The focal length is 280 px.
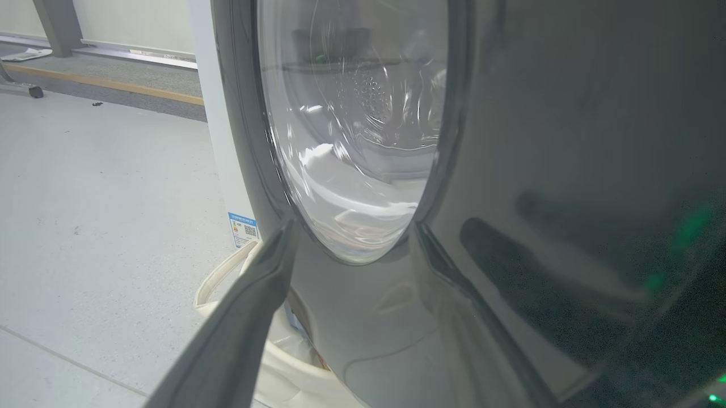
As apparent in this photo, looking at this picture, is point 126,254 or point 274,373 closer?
point 274,373

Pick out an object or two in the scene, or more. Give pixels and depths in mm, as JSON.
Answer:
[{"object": "blue label", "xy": [243, 227], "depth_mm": 602}]

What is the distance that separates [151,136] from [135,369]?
3.380 ft

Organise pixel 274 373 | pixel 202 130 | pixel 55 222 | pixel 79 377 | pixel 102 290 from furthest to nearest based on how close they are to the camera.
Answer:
pixel 202 130 > pixel 55 222 > pixel 102 290 > pixel 79 377 > pixel 274 373

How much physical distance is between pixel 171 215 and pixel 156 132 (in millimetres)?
636

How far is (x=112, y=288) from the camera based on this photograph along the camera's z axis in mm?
585

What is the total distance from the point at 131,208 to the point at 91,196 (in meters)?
0.153

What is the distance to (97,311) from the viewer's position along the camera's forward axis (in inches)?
21.21

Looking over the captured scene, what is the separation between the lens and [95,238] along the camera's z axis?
2.279ft

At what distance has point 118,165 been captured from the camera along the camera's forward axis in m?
0.967

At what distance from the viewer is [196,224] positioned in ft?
2.529

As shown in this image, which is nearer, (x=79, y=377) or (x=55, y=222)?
(x=79, y=377)

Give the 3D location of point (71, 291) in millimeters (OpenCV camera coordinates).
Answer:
(-614, 201, 566)

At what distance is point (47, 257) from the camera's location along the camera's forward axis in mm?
629

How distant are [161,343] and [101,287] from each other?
219 mm

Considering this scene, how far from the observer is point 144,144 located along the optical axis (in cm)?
110.9

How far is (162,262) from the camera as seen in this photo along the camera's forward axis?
65.7 cm

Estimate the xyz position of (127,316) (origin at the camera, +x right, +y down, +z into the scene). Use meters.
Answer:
(-0.461, 0.238, 0.540)
